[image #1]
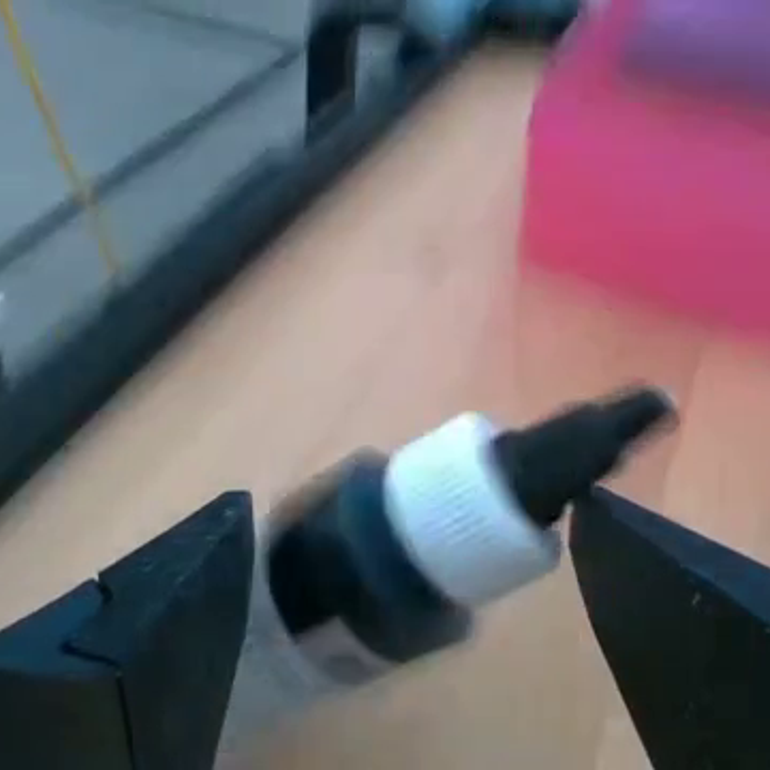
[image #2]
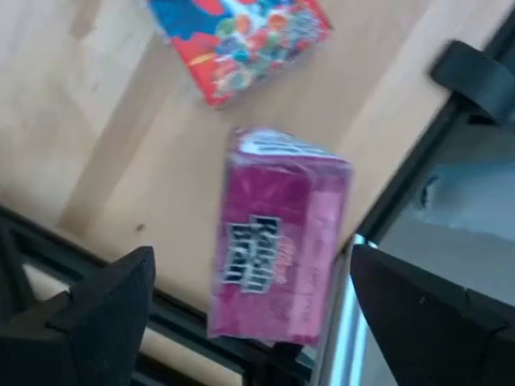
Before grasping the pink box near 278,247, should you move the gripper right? yep
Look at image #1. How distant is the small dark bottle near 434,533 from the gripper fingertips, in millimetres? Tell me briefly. Roughly 19 mm.
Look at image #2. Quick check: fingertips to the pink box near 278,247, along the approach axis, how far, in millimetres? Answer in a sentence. That'd be 9 mm.
